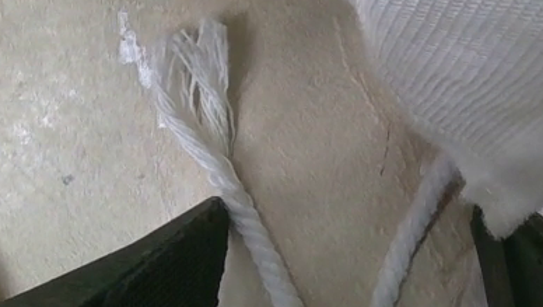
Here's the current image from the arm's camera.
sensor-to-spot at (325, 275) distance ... 6.2 inches
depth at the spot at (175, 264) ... 4.5 inches
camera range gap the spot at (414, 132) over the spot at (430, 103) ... 2.8 inches
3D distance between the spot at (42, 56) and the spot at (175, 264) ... 3.0 inches
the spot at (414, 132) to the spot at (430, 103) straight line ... 2.9 inches
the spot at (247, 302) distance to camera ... 6.4 inches
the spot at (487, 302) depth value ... 5.9 inches
